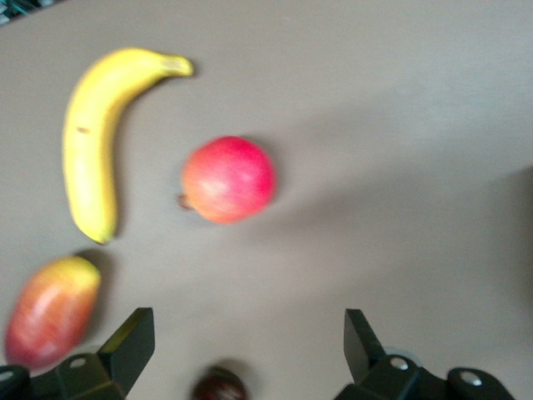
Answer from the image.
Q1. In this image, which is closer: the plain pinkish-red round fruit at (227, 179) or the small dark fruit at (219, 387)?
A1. The plain pinkish-red round fruit

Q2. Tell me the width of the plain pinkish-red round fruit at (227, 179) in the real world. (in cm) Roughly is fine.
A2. ~8 cm

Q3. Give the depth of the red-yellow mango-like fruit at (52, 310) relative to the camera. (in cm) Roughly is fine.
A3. ~28 cm

